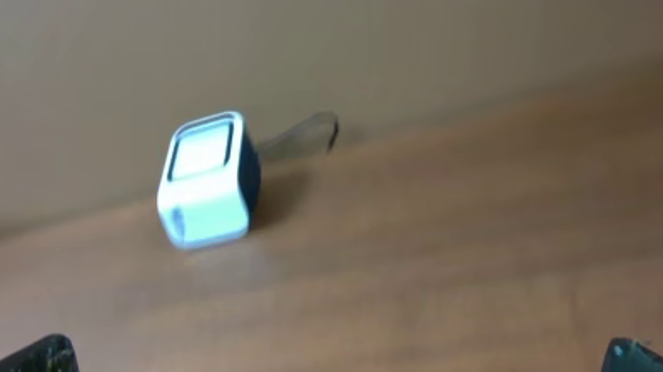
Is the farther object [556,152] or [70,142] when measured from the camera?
[70,142]

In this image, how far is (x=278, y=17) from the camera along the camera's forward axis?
0.584 metres

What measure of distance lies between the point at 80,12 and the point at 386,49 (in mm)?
344

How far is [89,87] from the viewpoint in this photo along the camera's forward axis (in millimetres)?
647

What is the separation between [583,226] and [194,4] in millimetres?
447

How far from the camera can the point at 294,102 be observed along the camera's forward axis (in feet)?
2.076

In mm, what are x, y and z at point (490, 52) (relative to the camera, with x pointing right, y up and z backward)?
(174, 146, -584)

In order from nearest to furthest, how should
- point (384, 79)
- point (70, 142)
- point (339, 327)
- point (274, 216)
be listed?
point (339, 327), point (274, 216), point (384, 79), point (70, 142)

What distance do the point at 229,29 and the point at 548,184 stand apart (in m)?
0.371

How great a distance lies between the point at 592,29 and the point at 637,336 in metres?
0.377

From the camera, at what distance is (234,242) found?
0.538m

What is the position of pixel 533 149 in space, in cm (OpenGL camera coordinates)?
(18.8, 3.4, -50.0)

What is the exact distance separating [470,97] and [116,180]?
1.511 feet

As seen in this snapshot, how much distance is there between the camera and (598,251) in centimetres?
36.3

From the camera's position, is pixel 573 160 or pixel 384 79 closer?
pixel 573 160

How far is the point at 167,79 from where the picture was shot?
63.3 centimetres

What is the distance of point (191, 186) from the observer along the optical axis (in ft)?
1.755

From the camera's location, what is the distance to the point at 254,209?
0.584 meters

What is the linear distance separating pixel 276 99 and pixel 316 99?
0.047 meters

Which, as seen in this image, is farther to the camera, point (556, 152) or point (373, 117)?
point (373, 117)

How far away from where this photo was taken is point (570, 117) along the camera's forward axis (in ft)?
1.734

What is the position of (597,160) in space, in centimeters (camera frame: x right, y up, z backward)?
(22.4, 2.1, -45.1)

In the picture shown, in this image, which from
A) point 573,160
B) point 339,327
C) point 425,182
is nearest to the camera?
point 339,327
